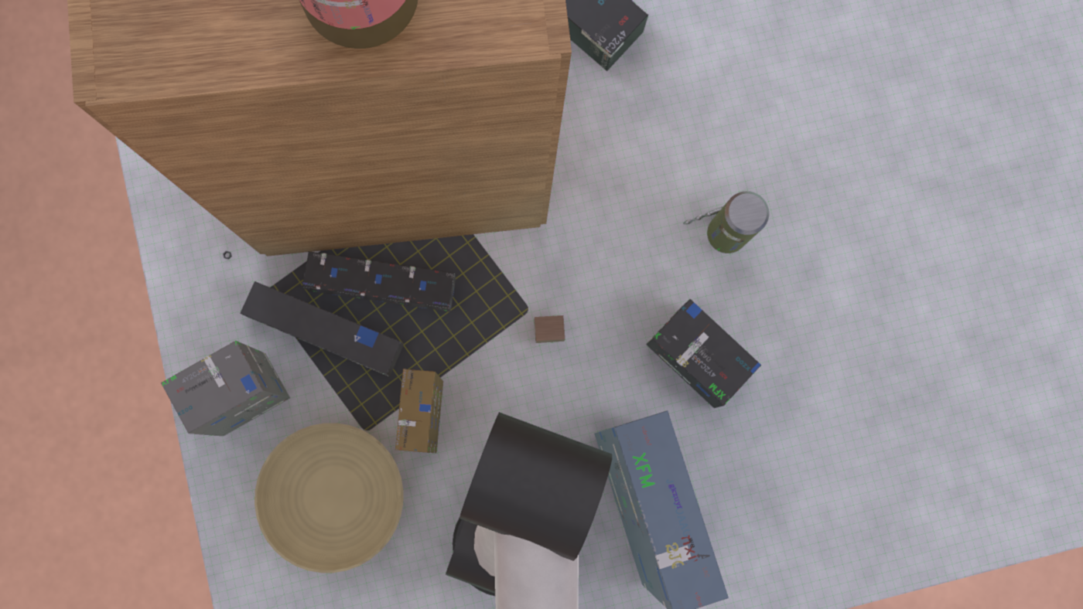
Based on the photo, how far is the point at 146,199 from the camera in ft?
4.837

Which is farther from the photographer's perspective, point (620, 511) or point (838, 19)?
point (838, 19)

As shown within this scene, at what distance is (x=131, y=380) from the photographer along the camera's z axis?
2.356 m

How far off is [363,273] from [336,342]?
3.62 inches

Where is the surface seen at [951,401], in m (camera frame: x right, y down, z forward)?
(0.526, 0.124, 1.466)

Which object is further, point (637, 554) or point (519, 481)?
point (637, 554)

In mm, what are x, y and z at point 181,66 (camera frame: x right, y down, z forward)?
(-267, -177, 849)

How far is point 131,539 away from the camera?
2313 mm

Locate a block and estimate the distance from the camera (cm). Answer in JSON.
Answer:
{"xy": [549, 328], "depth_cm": 143.8}

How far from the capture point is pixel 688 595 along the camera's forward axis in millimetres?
1145

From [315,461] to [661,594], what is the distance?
0.480m

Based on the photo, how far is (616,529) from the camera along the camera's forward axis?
4.703 feet

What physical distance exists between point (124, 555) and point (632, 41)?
4.975ft

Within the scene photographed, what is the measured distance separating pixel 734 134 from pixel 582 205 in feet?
0.731

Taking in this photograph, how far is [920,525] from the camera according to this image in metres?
1.444

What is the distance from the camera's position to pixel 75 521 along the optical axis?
231.5 cm

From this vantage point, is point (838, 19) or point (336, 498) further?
point (838, 19)

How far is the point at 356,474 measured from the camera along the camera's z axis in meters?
1.430
